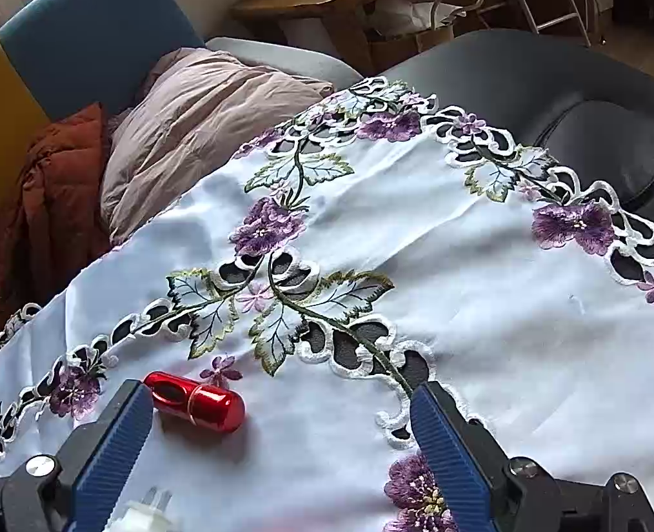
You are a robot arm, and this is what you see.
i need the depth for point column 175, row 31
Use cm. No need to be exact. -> About 72 centimetres
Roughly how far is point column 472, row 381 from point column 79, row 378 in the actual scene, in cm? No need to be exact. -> About 30 centimetres
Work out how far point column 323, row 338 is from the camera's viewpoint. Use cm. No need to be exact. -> About 24 centimetres
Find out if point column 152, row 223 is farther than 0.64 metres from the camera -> No
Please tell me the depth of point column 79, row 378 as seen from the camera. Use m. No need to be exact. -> About 0.27 metres
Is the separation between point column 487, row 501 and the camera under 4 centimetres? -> No
